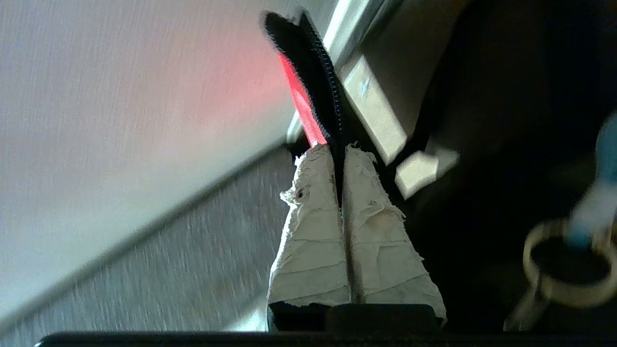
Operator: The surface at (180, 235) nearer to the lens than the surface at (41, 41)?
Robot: no
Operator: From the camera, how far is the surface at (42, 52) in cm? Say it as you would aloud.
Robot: fourteen centimetres
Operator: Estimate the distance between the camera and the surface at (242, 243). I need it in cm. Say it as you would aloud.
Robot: sixty-nine centimetres
